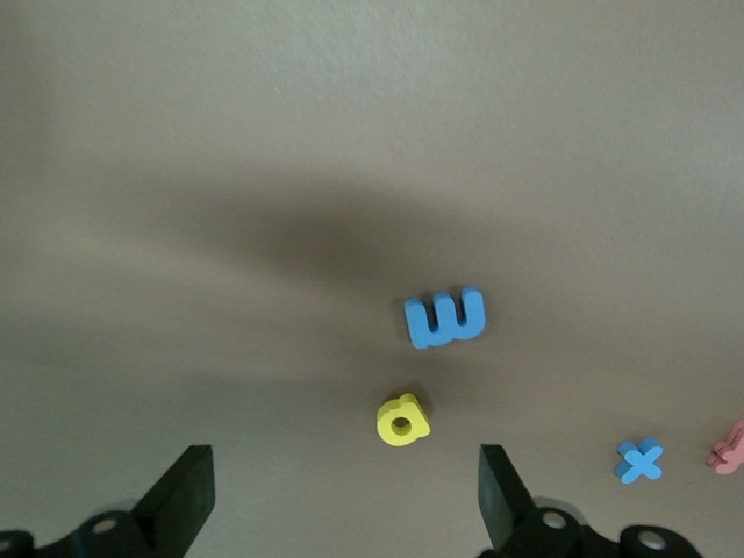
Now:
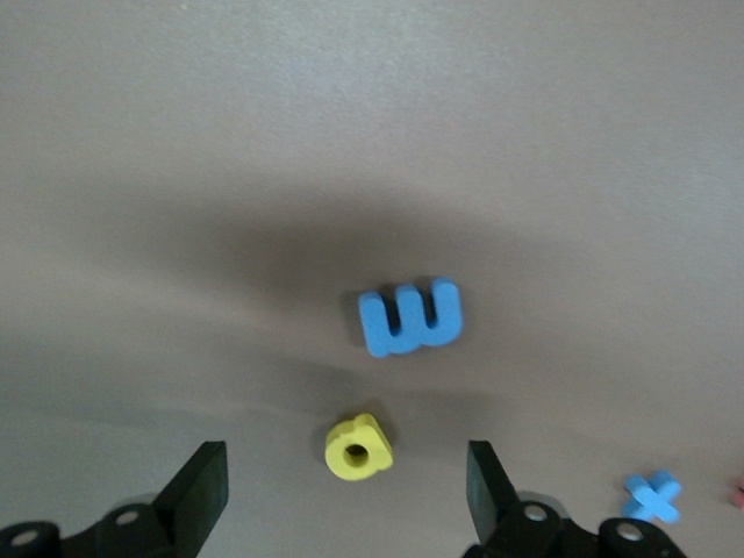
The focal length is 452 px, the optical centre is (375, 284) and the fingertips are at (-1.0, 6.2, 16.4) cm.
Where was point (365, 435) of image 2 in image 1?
[409, 410]
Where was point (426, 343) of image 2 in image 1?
[457, 337]
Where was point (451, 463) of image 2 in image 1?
[478, 431]
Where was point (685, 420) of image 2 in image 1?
[667, 396]
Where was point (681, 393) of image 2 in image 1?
[664, 374]
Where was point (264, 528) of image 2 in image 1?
[325, 483]
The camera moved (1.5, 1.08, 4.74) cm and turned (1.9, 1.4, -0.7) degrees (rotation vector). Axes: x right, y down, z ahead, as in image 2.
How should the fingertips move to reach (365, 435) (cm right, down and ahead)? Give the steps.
Match in image 1: (409, 410)
Lens distortion: small
Corrected for the turn = (409, 410) rotated by (-1.9, -1.4, 0.7) degrees = (397, 426)
Disparity in x = 397 - 365 = 32 px
Pixels from centre = 397 - 375 = 22 px
Depth = (focal length · move right - pixels from centre · move ahead) / disparity = (452 · 1.5 - 22 · 4.74) / 32 = (678 - 104.28) / 32 = 573.72 / 32 = 17.9 cm
Right of the camera = (x - centre x) · depth / focal length = (365 - 375) · 17.9 / 452 = -0.4 cm
Down from the camera = (y - centre y) · depth / focal length = (435 - 284) · 17.9 / 452 = 6.0 cm
Offset = (right, down, depth) - fingertips = (-0.4, 6.0, 17.9) - (-1.0, 6.2, 16.4) = (0.6, -0.2, 1.5) cm
Is that point where the fingertips would close? maybe
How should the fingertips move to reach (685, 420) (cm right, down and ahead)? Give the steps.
Match in image 1: (667, 396)
Lens distortion: small
Corrected for the turn = (667, 396) rotated by (-1.9, -1.4, 0.7) degrees = (653, 414)
Disparity in x = 653 - 685 = -32 px
Pixels from centre = 653 - 375 = 278 px
Depth = (focal length · move right - pixels from centre · move ahead) / disparity = (452 · 1.5 - 278 · 4.74) / (-32) = (678 - 1317.72) / (-32) = -639.72 / (-32) = 20.0 cm
Right of the camera = (x - centre x) · depth / focal length = (685 - 375) · 20.0 / 452 = 13.7 cm
Down from the camera = (y - centre y) · depth / focal length = (420 - 284) · 20.0 / 452 = 6.0 cm
Offset = (right, down, depth) - fingertips = (13.7, 6.0, 20.0) - (-1.0, 6.2, 16.4) = (14.7, -0.2, 3.6) cm
Is that point where the fingertips would close? no
